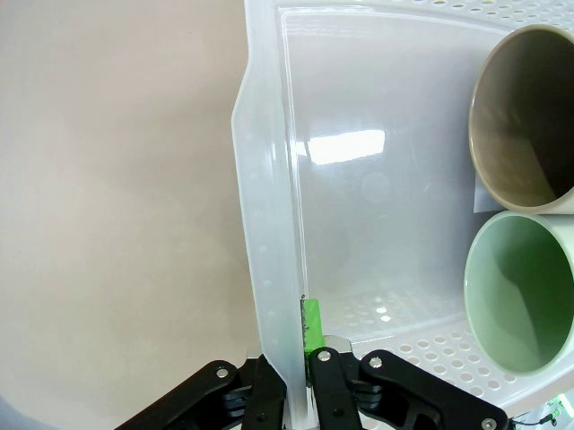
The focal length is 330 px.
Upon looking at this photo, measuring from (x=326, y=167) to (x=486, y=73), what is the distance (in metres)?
0.100

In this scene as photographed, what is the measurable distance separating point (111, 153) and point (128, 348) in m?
0.149

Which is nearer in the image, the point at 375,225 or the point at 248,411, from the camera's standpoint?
the point at 248,411

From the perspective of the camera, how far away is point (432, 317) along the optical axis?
20.1 cm

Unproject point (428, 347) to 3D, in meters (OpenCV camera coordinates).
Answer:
(0.096, 0.086, 0.194)

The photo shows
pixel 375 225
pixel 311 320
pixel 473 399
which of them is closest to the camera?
pixel 473 399

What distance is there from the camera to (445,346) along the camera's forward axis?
0.632 ft

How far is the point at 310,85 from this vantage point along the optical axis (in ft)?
0.512

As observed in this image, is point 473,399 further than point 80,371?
No

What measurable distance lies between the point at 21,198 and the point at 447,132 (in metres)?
0.291

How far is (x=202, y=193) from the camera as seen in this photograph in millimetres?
183

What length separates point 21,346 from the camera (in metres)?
0.230

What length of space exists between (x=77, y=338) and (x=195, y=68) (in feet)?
0.750

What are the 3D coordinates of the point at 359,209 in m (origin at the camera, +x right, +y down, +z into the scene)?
(0.040, -0.006, 0.178)

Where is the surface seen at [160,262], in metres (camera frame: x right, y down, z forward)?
(-0.081, 0.027, 0.196)

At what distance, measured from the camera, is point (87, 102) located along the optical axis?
166mm

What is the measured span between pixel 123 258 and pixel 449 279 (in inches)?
8.56

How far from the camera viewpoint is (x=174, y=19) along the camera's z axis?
0.499 ft

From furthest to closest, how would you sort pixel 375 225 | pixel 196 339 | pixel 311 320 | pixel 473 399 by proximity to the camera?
1. pixel 196 339
2. pixel 375 225
3. pixel 311 320
4. pixel 473 399

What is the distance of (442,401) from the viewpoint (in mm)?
76

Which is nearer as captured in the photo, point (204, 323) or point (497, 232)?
point (497, 232)

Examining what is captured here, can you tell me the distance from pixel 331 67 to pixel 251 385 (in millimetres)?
146

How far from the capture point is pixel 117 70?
161 mm
